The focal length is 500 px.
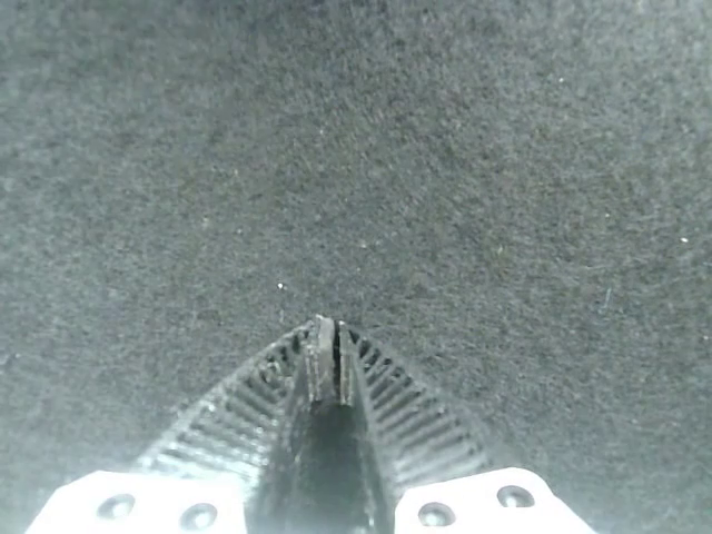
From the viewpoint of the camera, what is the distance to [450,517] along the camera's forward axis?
2.82 inches

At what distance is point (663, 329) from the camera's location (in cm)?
13.7

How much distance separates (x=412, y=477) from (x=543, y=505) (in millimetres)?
20

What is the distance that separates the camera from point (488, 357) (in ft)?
0.461

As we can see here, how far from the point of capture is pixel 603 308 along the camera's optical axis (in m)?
0.138

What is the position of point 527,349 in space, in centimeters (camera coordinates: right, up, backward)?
(4.8, -2.5, -13.9)

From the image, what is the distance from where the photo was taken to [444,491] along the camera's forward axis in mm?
74

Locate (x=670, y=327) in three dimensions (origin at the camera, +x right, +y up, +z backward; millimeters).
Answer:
(85, -18, -136)

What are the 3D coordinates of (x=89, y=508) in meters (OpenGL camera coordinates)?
(-0.036, -0.034, -0.069)

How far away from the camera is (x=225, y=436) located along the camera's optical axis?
3.52 inches

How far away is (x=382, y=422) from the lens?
0.093 metres

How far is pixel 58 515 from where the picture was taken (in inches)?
2.72

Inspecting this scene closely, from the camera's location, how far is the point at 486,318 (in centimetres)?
14.0
